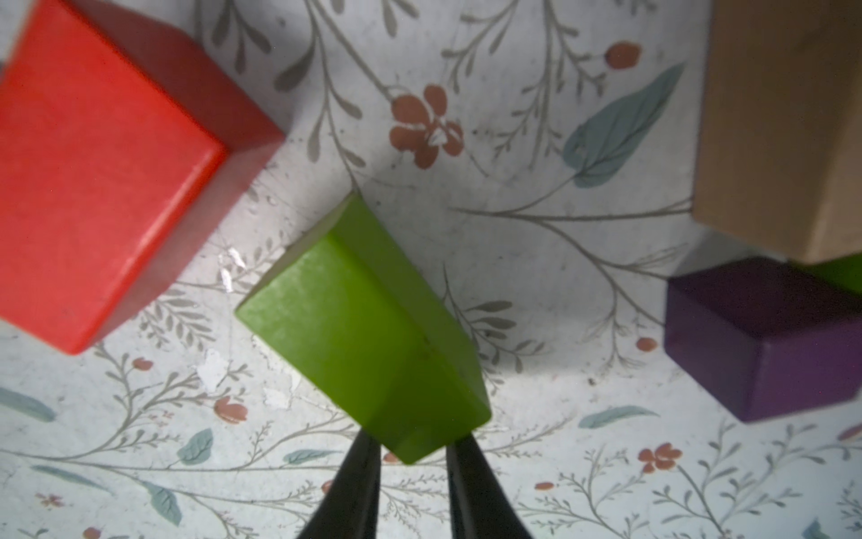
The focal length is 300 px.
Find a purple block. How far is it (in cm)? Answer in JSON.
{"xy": [761, 328], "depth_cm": 7.5}
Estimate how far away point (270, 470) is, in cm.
12.7
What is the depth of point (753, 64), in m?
0.064
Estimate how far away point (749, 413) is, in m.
0.081
